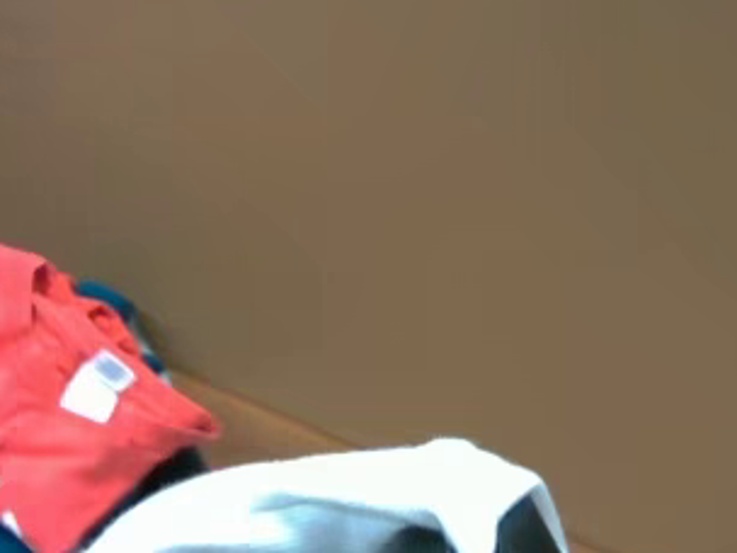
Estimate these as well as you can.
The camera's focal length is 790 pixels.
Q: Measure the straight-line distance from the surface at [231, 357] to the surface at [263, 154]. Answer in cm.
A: 23.5 cm
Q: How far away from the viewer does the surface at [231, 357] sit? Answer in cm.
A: 81.1 cm
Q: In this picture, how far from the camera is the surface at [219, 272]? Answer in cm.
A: 75.4 cm
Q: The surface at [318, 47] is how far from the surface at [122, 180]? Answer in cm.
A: 23.1 cm
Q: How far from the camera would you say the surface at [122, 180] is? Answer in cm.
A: 72.3 cm
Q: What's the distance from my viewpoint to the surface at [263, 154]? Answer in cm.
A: 66.9 cm
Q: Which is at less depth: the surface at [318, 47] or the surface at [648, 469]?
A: the surface at [318, 47]
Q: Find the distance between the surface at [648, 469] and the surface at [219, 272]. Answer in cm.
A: 45.8 cm
